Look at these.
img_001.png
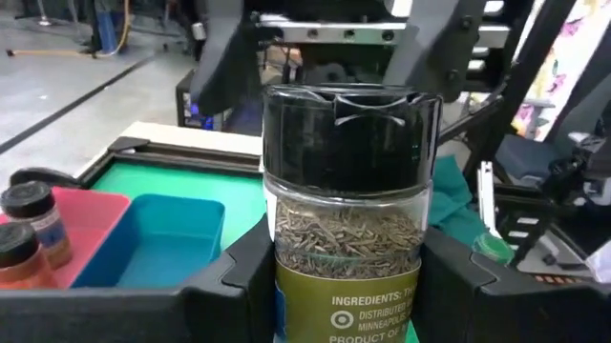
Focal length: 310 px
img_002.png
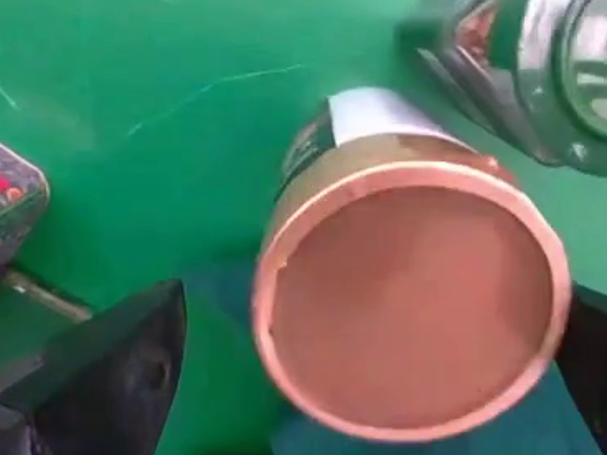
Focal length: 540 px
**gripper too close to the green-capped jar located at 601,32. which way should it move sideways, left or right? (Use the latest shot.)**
left

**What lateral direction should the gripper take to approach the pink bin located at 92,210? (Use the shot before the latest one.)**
left

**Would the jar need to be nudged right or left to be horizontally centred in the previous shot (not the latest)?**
right

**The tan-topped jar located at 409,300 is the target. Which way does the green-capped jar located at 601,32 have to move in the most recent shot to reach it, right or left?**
left

